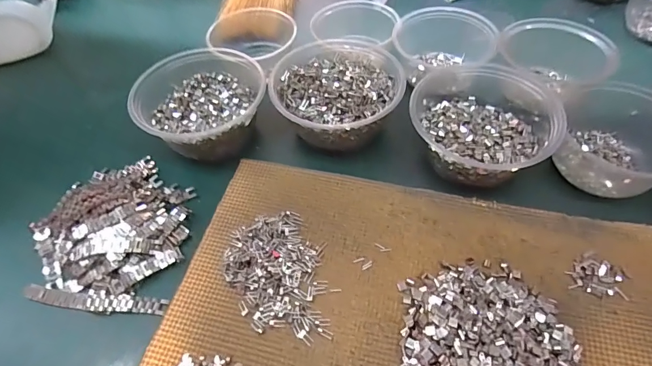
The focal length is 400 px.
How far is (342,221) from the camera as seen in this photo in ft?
1.207

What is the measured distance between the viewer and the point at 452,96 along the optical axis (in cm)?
42.9

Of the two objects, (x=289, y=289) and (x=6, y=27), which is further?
(x=6, y=27)

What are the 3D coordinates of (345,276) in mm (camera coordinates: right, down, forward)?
(16, 79, 334)

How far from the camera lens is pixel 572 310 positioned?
308mm

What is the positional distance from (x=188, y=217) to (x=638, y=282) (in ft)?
1.269

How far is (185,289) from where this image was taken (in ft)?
1.097

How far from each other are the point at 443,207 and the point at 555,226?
97 millimetres

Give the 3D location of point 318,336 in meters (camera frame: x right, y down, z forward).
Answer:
(-0.006, 0.117, 0.305)

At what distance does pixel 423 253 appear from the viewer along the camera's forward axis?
0.343m

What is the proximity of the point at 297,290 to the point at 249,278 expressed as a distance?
0.042 metres

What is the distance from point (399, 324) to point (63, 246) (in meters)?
0.299

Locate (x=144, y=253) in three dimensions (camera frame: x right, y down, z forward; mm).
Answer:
(-158, 62, 348)

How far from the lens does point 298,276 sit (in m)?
0.332

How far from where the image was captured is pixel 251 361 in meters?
0.295

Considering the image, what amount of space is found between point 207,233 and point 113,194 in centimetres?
9.7

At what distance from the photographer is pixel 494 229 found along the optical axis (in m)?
0.356

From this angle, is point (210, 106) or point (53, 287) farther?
point (210, 106)

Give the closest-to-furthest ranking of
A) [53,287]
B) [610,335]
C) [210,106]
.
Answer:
[610,335] → [53,287] → [210,106]

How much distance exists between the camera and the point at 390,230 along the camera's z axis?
14.18 inches

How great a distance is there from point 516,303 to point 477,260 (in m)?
0.046

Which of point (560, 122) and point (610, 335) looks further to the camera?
point (560, 122)

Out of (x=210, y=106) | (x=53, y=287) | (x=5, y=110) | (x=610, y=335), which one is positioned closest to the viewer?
(x=610, y=335)
